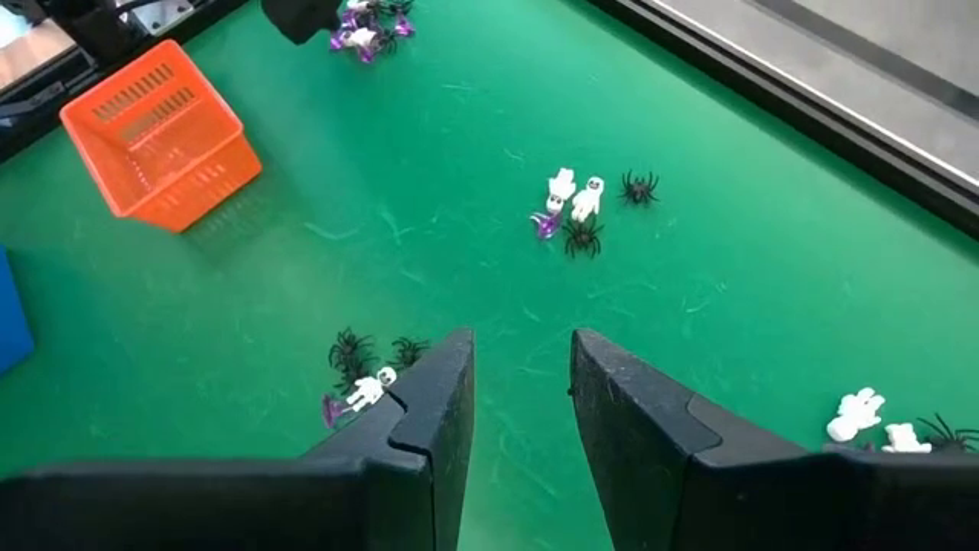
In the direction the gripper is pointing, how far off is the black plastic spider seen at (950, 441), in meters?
~0.125 metres
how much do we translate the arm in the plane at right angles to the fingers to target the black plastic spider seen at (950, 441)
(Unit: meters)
right: 0.244 metres, down: 0.126 metres
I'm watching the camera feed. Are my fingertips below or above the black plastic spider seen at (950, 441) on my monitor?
above
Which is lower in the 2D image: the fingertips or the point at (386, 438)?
the point at (386, 438)
